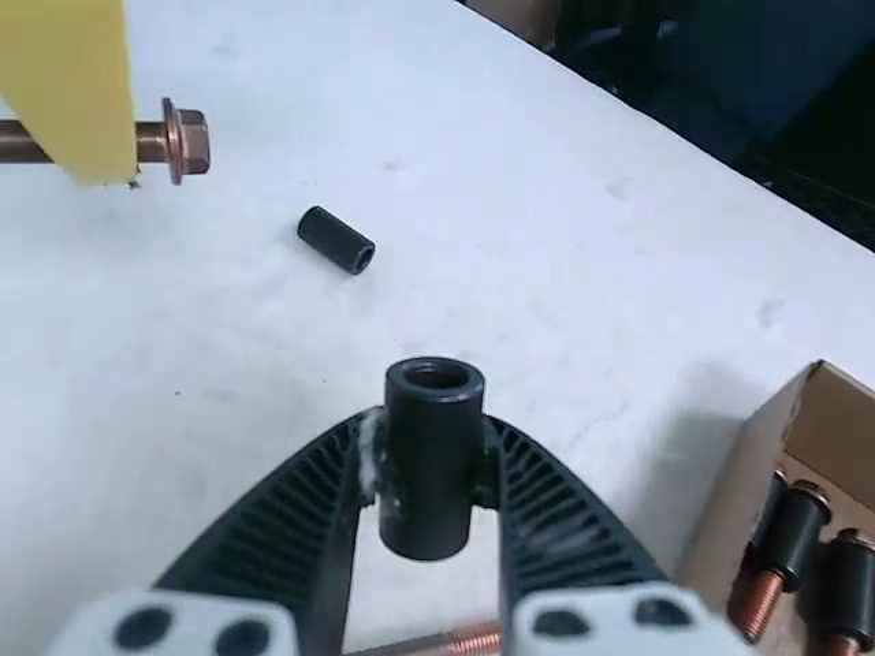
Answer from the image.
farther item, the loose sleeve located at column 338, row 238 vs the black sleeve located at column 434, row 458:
loose sleeve
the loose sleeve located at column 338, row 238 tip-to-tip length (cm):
3.7
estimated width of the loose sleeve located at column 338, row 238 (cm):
1.8
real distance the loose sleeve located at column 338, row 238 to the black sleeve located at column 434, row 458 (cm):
18.3
